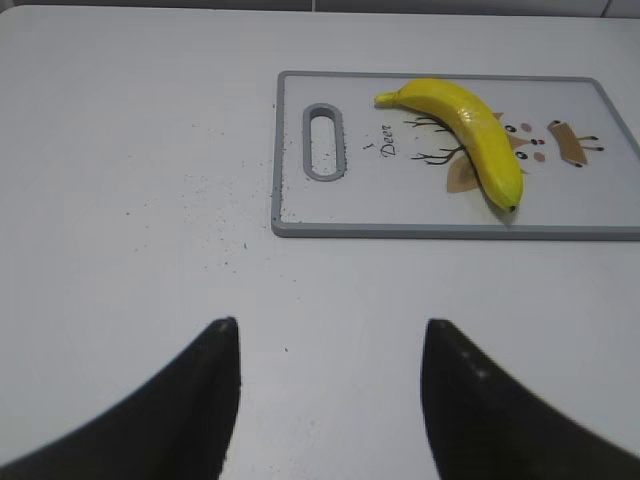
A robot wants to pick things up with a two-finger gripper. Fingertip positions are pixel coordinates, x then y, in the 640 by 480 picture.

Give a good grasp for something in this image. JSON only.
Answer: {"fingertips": [[426, 137], [505, 126]]}

